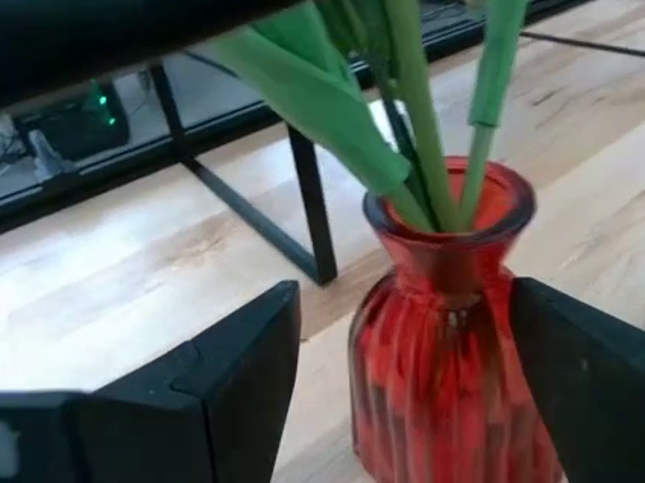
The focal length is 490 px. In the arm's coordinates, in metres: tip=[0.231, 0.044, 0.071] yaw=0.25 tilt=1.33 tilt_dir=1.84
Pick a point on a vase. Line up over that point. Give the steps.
Vase: at (440, 348)
Spot straight below the gripper: (409, 301)
Error right in the picture ≈ 0.008 m
Error up in the picture ≈ 0.001 m
Picture right, in the arm's axes = (cos(yaw), sin(yaw)) = (cos(0.25), sin(0.25)) = (0.969, 0.247)
Picture up, in the arm's axes = (-sin(yaw), cos(yaw)) = (-0.247, 0.969)
Move = error right · picture right + error up · picture up = 0.008 · (0.969, 0.247) + 0.001 · (-0.247, 0.969) = (0.008, 0.003) m
Goal = tip + move = (0.231, 0.044) + (0.008, 0.003) = (0.239, 0.047) m
Length of the move = √(0.008² + 0.003²) = 0.009 m
Already lined up (within 0.02 m)? 0.009 < 0.02, so yes
